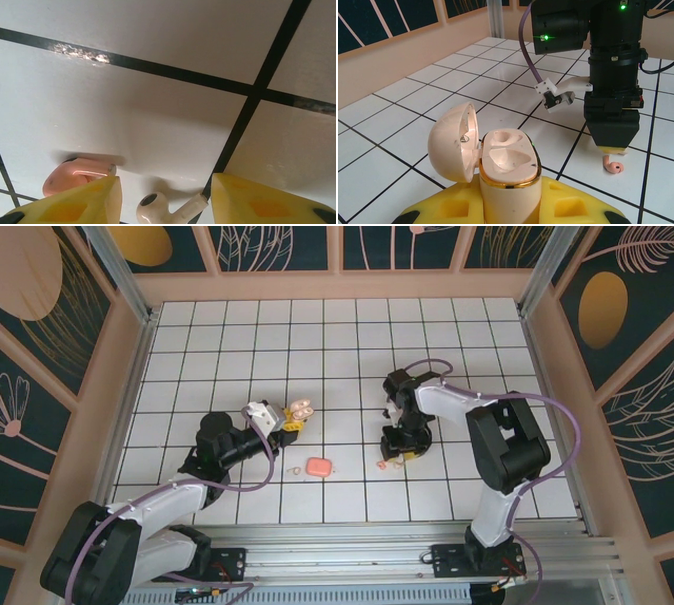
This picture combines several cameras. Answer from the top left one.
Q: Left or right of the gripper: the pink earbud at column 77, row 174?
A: Left
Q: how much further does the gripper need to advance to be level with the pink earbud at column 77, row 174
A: 0.2 inches
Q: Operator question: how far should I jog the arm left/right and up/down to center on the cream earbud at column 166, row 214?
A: 0.0 inches right and 0.6 inches down
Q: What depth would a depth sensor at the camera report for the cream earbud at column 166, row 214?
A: 3.9 inches
